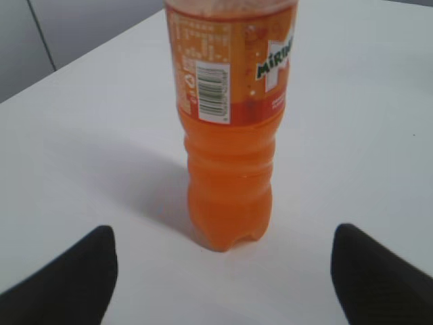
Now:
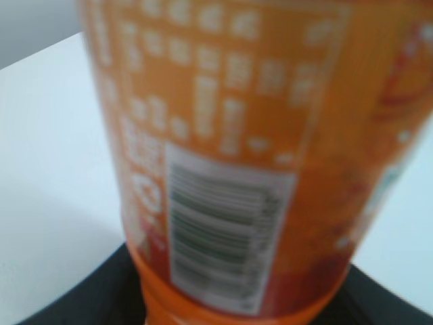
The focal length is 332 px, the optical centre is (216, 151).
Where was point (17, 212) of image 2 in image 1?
[102, 146]
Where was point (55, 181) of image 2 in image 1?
[123, 129]
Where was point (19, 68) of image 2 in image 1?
[87, 56]
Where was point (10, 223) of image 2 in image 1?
[99, 152]
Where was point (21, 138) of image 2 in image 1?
[97, 103]
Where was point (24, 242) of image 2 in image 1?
[109, 162]
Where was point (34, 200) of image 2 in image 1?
[112, 140]
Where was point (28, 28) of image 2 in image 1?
[87, 24]
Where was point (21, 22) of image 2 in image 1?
[82, 20]
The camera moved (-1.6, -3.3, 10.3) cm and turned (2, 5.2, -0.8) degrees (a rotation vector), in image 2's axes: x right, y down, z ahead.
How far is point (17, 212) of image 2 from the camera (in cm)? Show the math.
In image 1: (102, 146)
Lens distortion: small
Without the rotation = (102, 146) rotated by (-2, -5.2, 0.8) degrees = (67, 156)
Shift in y = 156 - 212 = -56 px
Pixels from centre = 156 - 151 = 5 px
Depth = (focal length * move down - pixels from centre * move ahead) / shift = (332 * (-3.3) - 5 * 10.3) / (-56) = (-1095.6 - 51.5) / (-56) = -1147.1 / (-56) = 20.5 cm
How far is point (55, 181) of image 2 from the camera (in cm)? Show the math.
In image 1: (123, 129)
Lens distortion: small
Without the rotation = (123, 129) rotated by (-2, -5.2, 0.8) degrees = (90, 139)
Shift in y = 139 - 181 = -42 px
Pixels from centre = 139 - 151 = -12 px
Depth = (focal length * move down - pixels from centre * move ahead) / shift = (332 * (-3.3) - (-12) * 10.3) / (-42) = (-1095.6 - (-123.6)) / (-42) = -972 / (-42) = 23.1 cm
